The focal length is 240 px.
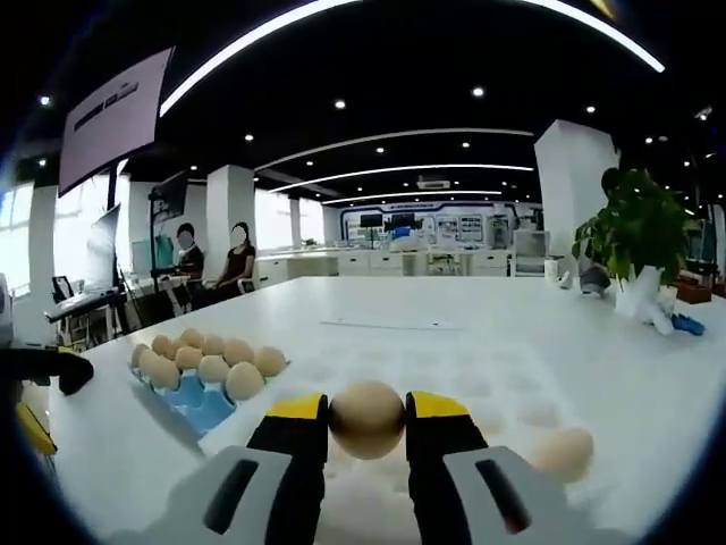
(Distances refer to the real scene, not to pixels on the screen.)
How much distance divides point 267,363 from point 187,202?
18.182ft

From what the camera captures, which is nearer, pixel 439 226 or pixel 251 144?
pixel 251 144

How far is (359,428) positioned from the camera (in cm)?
8.9

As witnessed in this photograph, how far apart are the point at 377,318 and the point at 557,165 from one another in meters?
3.627

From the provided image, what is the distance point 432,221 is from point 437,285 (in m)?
5.523

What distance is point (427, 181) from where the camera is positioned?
18.019 ft

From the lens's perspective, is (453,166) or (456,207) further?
(456,207)

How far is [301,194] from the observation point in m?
5.944

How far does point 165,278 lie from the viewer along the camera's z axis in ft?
5.155

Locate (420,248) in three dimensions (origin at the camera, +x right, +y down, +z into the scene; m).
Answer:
(0.695, -0.439, 3.056)

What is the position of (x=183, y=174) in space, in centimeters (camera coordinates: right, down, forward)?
(-134.9, -78.8, 123.5)

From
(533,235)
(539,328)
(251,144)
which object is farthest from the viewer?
(251,144)

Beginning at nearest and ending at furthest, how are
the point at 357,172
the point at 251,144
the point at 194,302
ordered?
the point at 194,302 < the point at 251,144 < the point at 357,172

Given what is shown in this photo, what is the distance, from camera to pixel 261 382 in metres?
0.206

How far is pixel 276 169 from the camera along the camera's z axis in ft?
16.071

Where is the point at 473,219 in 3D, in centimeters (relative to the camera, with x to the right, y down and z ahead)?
(277.3, -161.4, 565.2)

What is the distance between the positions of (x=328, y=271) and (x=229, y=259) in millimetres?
1737

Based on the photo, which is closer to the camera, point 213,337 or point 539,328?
point 213,337

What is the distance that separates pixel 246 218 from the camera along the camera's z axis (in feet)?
13.965

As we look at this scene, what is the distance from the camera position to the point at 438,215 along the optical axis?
5.860m

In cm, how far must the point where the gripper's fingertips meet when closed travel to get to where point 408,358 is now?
14.8

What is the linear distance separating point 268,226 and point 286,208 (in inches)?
30.42

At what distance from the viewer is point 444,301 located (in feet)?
2.029

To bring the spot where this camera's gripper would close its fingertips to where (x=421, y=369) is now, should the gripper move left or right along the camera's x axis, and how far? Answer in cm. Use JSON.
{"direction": "right", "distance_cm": 4.6}

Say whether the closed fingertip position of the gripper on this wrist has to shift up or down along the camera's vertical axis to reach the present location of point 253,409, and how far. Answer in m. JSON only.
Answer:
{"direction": "down", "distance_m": 0.056}

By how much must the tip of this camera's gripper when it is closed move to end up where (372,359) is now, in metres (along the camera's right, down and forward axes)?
(-0.005, 0.035, 0.141)

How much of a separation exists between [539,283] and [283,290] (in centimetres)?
101.1
